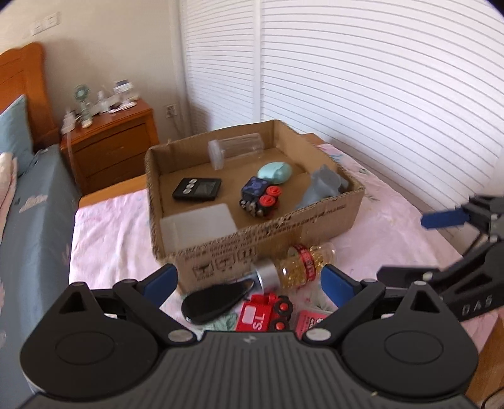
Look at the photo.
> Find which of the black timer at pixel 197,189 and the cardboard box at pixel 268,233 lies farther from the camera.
the black timer
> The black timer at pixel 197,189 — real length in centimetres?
7.1 cm
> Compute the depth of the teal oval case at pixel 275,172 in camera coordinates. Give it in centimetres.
34.9 cm
